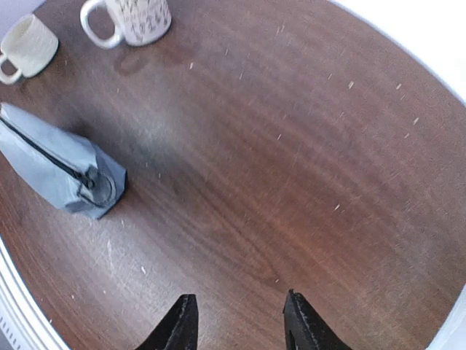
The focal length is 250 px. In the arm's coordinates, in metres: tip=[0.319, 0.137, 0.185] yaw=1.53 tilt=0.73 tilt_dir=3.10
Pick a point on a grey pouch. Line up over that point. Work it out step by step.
Grey pouch: at (63, 167)
Where the gripper would land: (241, 273)
Offset right in the image ~ -0.159 m
Offset up in the image ~ 0.090 m
Image right, in the arm's axes = (cos(yaw), sin(yaw)) = (cos(1.53), sin(1.53)) = (0.041, 0.999)
Image up, in the arm's axes = (-sin(yaw), cos(yaw)) = (-0.999, 0.041)
Move = offset right * image right + offset up * image up = -0.159 * (0.041, 0.999) + 0.090 * (-0.999, 0.041) = (-0.096, -0.155) m
New position = tip + move = (0.319, 0.137) + (-0.096, -0.155) = (0.223, -0.018) m
Length of the move = sqrt((-0.096)**2 + (-0.155)**2) = 0.182 m
Lined up already (within 0.02 m)? 0.182 >= 0.02, so no
